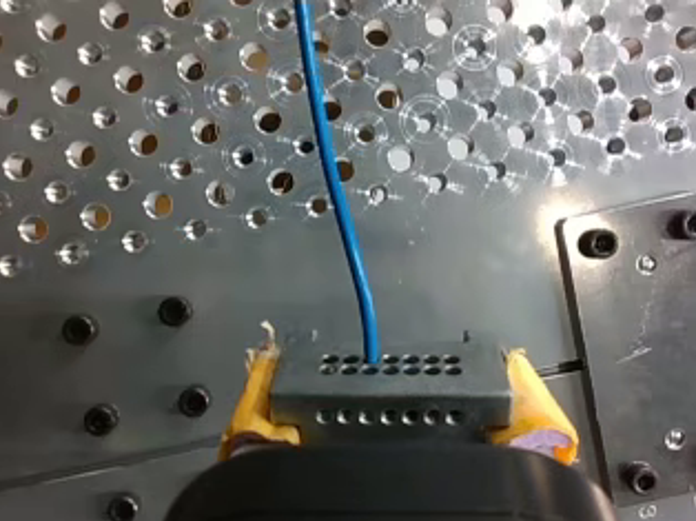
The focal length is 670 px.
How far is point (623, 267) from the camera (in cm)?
22.2
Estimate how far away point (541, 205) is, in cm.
22.3
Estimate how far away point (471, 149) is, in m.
0.22
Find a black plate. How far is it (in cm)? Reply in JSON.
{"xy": [659, 342], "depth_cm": 22.4}
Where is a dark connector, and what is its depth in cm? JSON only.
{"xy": [395, 373], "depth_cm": 11.5}
